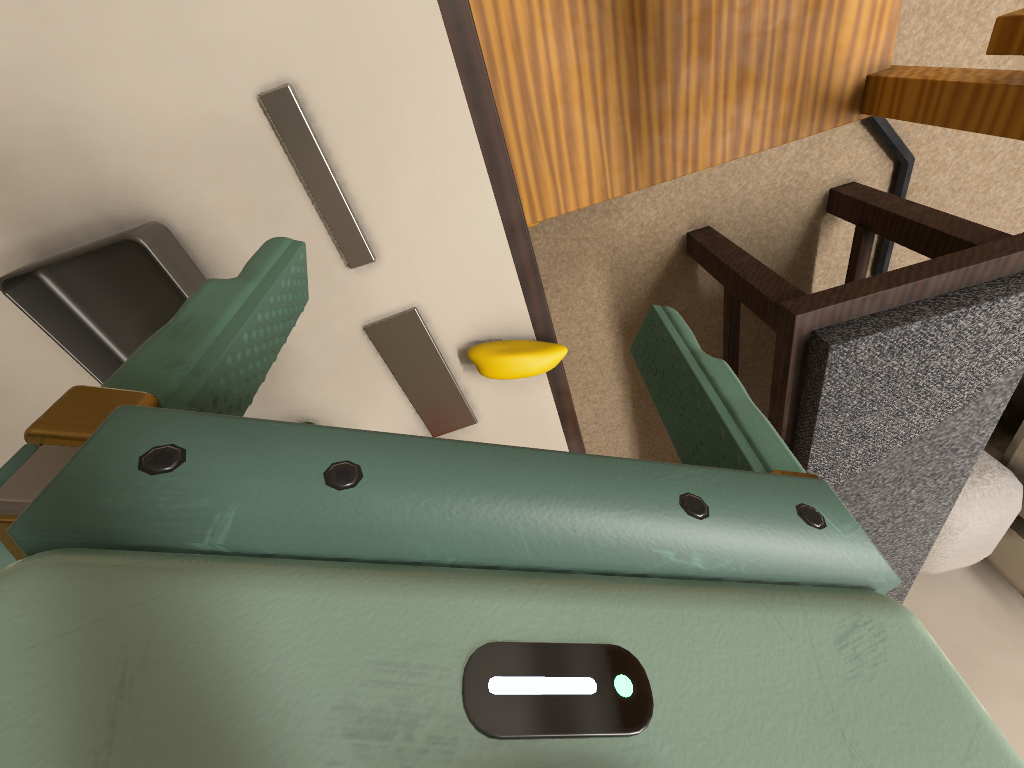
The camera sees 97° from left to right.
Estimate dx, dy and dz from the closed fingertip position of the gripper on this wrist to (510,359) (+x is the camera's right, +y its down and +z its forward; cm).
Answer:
(0.7, 0.6, 23.5)

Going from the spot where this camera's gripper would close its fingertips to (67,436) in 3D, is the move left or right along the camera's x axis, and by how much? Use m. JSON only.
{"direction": "left", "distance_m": 0.054}

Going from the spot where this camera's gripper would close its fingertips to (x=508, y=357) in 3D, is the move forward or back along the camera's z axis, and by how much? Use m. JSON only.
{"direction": "forward", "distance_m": 0.235}

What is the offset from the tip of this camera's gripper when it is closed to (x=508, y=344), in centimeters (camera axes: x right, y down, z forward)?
(0.6, -0.7, 24.8)

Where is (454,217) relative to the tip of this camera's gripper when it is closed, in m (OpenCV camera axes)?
(-0.034, -0.098, 0.190)

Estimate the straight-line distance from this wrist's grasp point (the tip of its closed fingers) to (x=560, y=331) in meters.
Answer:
1.16

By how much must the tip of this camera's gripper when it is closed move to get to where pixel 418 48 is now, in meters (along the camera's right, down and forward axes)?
(-0.049, -0.179, 0.128)

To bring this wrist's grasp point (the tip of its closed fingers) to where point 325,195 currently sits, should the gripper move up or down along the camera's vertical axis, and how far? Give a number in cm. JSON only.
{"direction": "up", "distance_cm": 10.5}

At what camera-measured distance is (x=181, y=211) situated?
31.9 cm

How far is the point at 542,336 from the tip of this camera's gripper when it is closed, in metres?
0.26

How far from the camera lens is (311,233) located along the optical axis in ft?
1.10

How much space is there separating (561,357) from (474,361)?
76 mm

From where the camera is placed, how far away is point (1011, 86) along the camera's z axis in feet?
1.38

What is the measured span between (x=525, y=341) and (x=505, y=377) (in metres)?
0.04

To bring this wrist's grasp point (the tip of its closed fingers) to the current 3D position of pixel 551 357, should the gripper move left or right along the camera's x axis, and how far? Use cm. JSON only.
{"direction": "right", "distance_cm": 4.3}

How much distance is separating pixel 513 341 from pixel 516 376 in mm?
33

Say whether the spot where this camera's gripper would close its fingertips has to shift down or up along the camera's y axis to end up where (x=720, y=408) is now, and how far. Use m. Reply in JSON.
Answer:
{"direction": "down", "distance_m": 0.033}

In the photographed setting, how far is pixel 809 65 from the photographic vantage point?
1.828 ft

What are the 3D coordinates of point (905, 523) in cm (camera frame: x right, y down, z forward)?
(95.6, 33.9, 110.1)

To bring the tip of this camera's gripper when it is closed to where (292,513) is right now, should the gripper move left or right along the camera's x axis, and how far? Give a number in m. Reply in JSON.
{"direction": "left", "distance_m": 0.017}
